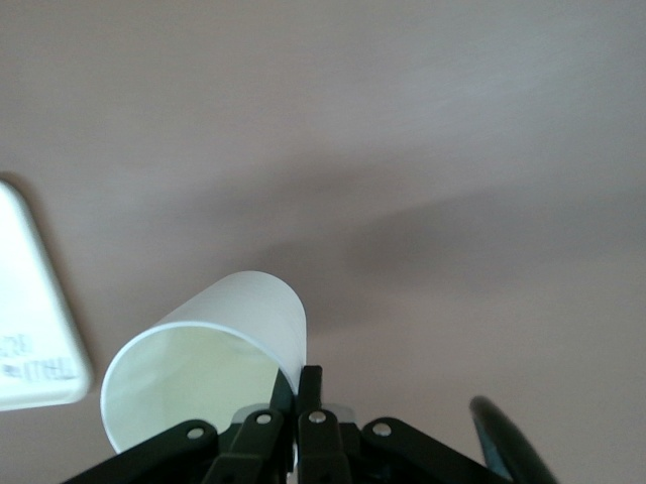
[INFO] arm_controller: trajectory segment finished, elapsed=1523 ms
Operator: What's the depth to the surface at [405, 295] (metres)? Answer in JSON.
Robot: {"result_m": 0.300}
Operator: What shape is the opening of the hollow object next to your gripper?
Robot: Its opening is round.
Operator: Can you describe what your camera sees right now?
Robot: I see a white cup lying on its side on a plain greyish-brown surface, right by my black gripper. A pale, flat object with rounded corners is partly in view on the left, and soft shadows fall across the surface.
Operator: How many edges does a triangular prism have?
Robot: A triangular prism has nine edges.
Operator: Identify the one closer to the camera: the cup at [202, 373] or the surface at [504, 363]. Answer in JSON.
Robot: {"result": "cup at [202, 373]"}
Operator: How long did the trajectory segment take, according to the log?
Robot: The log says the trajectory segment took 1523 ms.
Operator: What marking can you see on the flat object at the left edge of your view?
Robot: Faint bluish-grey lettering
